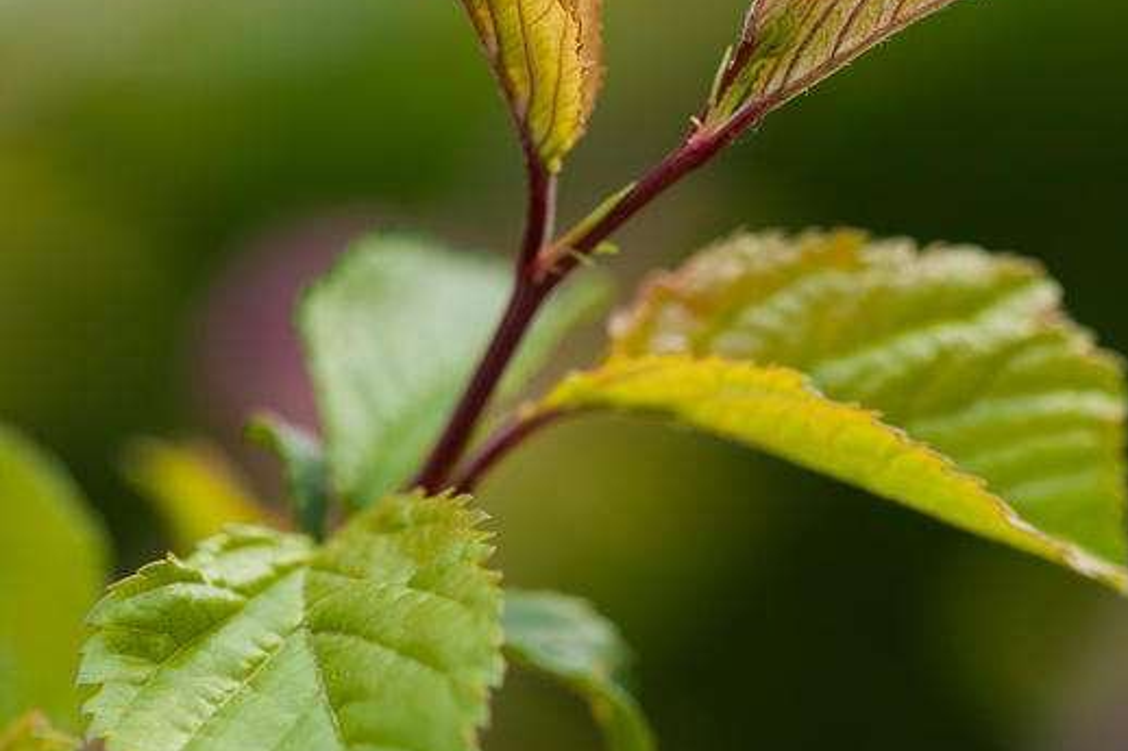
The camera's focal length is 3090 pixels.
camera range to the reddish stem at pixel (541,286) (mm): 261
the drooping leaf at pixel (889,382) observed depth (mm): 295
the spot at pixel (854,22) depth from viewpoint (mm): 252
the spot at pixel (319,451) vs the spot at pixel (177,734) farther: spot at pixel (319,451)
